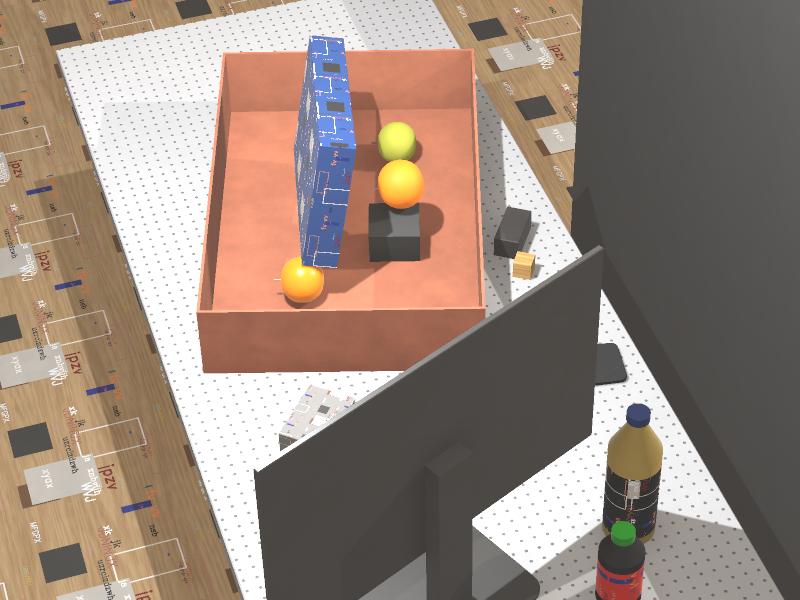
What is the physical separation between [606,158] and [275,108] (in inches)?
31.17

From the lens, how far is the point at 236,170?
10.664ft

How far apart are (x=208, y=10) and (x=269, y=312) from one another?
7.069 ft

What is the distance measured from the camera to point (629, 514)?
2638mm

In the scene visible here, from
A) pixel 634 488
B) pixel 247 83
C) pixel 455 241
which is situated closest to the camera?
pixel 634 488

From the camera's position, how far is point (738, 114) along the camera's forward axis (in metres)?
3.223

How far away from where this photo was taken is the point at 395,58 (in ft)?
10.777

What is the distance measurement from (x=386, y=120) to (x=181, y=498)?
864mm

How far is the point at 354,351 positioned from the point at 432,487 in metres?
0.502

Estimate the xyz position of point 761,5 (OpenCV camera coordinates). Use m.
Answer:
(0.535, -0.436, 3.047)

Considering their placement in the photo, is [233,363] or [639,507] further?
[233,363]

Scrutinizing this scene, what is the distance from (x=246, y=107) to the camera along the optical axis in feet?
10.999

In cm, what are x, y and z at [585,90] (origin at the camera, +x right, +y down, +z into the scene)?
(35.2, -39.8, 390.4)

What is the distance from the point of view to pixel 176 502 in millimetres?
3749

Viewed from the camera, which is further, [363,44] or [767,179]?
[363,44]

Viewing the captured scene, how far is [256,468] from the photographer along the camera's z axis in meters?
2.198

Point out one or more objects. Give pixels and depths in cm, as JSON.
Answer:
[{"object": "cube", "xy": [523, 265], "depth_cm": 304.2}, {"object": "block", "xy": [512, 232], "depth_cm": 308.2}]

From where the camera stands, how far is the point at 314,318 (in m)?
2.853
